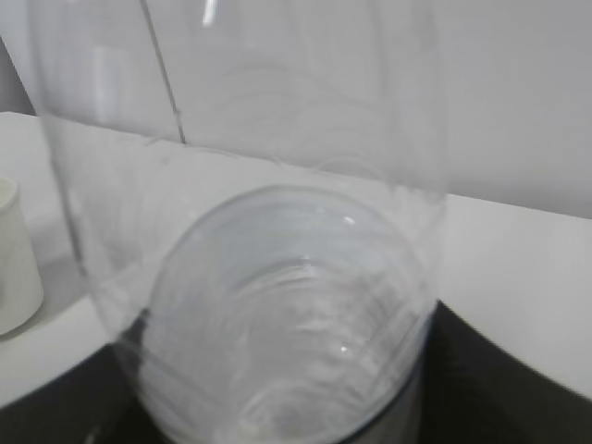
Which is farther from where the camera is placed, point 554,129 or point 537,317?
point 554,129

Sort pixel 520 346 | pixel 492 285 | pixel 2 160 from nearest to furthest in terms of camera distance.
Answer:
pixel 520 346 → pixel 492 285 → pixel 2 160

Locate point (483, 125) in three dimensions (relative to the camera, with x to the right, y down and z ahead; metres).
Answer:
(0.133, -0.057, 0.329)

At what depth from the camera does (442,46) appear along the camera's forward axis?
1.029 ft

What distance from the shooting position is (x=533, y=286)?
0.277 m

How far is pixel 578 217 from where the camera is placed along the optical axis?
32.4cm

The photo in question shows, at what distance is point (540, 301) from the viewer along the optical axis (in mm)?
266

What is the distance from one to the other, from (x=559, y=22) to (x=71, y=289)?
374 mm

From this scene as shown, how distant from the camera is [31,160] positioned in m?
0.579

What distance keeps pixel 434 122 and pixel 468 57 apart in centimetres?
5.3

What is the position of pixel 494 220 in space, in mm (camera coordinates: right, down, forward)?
(144, 11, 336)

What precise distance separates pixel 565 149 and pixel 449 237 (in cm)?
9.6

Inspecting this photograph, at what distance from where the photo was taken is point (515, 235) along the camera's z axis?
31.9cm

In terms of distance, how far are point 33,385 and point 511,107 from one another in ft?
1.153

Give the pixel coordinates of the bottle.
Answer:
(277, 305)

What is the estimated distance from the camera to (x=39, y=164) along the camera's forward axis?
0.566 meters

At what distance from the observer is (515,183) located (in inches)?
13.37

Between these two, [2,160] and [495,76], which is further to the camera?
[2,160]
